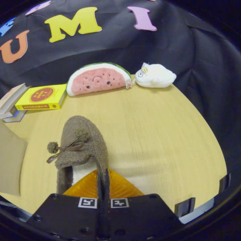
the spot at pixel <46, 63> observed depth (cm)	52.5
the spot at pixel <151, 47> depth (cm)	56.9
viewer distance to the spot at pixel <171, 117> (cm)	37.3
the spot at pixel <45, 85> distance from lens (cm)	66.1
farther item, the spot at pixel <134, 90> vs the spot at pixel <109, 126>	spot at pixel <134, 90>
